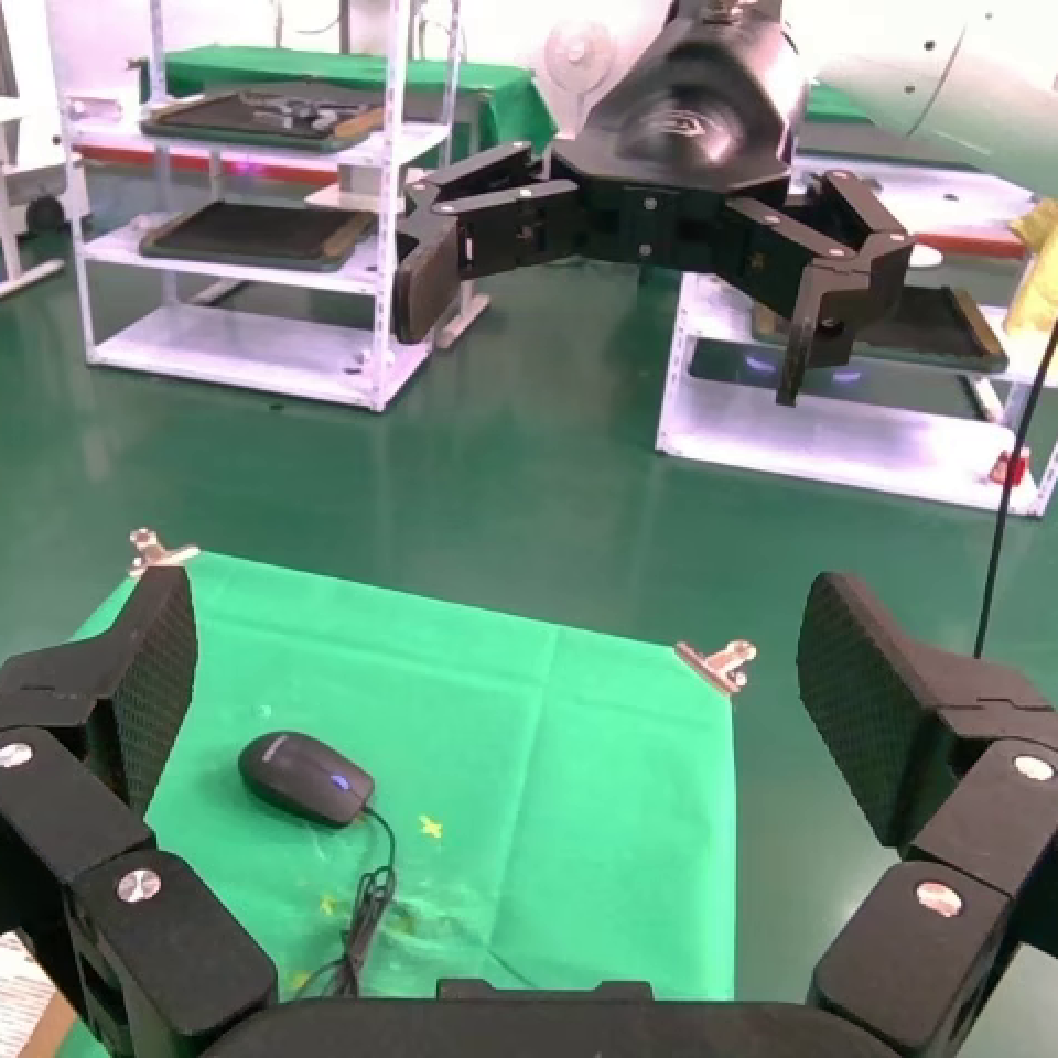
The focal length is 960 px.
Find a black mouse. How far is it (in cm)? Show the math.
Pixel: (296, 772)
Endpoints: (245, 747), (363, 806)
Apparent span = √((363 − 245)² + (806 − 747)²) = 132 px
True span ≈ 9.9 cm
Depth = focal length × true span ÷ apparent span = 960 × 9.9 ÷ 132 = 72.0 cm
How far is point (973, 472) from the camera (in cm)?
256.2
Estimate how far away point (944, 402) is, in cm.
295.0
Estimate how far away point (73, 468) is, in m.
2.48
